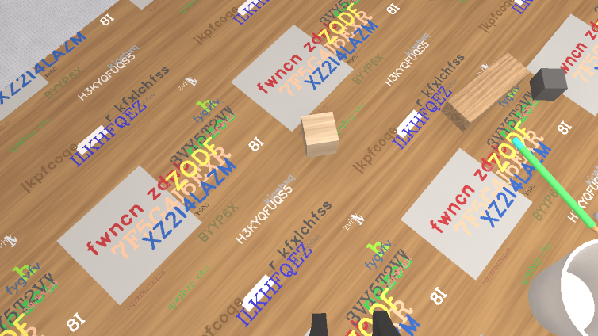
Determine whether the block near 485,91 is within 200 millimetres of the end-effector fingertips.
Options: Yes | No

No

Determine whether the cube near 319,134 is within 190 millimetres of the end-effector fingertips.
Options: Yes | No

No

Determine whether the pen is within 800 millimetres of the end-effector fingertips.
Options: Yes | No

Yes

